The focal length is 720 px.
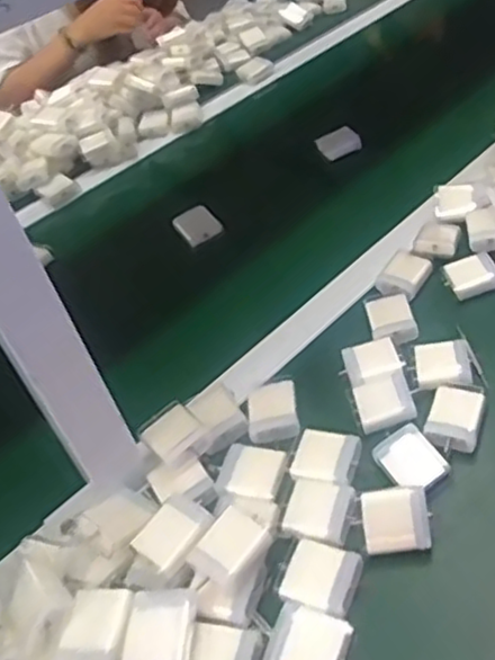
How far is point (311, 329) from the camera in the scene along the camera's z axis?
2.338ft

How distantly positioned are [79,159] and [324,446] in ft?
1.997

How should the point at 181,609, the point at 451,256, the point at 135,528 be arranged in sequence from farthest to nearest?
the point at 451,256 > the point at 135,528 > the point at 181,609

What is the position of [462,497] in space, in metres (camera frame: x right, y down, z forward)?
(0.166, 0.124, 0.565)

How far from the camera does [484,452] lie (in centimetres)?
58.0

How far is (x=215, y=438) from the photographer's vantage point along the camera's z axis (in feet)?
2.082

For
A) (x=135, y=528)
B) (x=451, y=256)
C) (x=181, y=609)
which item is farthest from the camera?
(x=451, y=256)

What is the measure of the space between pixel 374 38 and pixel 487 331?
1.414 metres

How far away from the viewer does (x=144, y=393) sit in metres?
1.073

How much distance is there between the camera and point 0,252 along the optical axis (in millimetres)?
466

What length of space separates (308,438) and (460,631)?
7.00 inches

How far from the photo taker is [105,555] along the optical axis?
23.11 inches

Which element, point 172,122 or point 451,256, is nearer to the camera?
point 451,256

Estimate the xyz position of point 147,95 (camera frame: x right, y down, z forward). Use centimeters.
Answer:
(-15.0, -35.5, 106.9)

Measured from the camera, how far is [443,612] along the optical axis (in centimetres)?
52.9

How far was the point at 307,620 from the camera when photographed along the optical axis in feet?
1.753

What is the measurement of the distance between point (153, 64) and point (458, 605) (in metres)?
0.898

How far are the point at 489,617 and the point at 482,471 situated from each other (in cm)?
10.0

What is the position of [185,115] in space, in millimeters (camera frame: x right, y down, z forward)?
(-93, -319, 1049)

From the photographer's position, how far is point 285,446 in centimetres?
63.0

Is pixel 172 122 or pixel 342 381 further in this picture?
pixel 172 122

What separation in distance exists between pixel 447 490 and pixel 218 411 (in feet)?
0.664
